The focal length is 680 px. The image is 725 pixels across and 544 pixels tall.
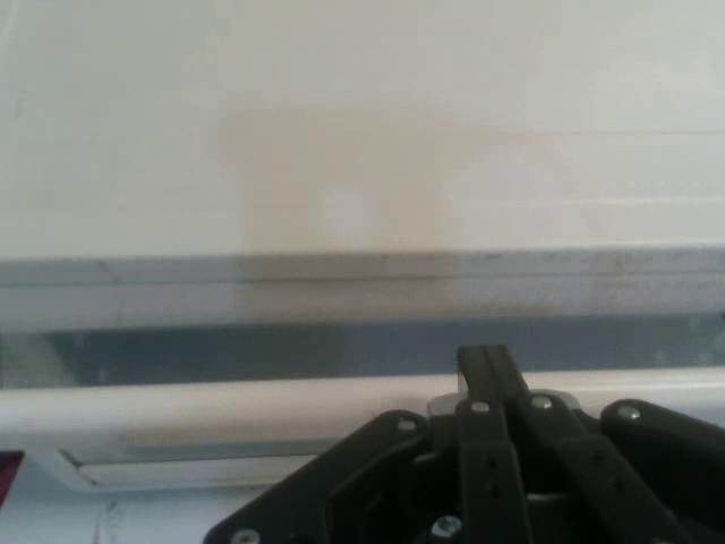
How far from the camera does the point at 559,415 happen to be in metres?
0.13

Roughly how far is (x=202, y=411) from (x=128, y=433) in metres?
0.03

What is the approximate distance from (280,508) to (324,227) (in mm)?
156

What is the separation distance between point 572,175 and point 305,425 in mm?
141

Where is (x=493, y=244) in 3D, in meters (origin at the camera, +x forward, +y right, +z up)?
(0.252, 0.048, 0.010)

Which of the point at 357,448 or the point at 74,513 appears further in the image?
the point at 74,513

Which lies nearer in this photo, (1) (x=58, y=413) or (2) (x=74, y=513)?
(1) (x=58, y=413)

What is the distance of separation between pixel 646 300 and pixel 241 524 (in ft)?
0.73

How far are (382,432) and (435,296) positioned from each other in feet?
0.47

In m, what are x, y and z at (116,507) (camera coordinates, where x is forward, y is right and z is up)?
(0.497, -0.177, -0.170)

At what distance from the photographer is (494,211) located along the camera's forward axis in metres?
0.26

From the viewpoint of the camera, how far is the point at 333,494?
0.363 ft

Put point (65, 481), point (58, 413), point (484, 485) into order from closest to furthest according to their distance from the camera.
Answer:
point (484, 485) < point (58, 413) < point (65, 481)

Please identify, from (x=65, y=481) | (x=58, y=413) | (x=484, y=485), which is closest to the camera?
(x=484, y=485)

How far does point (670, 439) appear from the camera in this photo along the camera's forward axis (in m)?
0.13

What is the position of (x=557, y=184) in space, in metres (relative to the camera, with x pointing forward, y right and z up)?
(0.267, 0.076, 0.034)

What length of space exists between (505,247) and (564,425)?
0.13 meters

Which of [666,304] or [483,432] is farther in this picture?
[666,304]

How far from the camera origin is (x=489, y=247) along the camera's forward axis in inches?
9.90

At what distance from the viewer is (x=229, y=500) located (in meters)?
0.50

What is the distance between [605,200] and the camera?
264 millimetres

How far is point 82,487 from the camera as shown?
46.5 cm

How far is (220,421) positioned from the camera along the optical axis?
22.8 cm
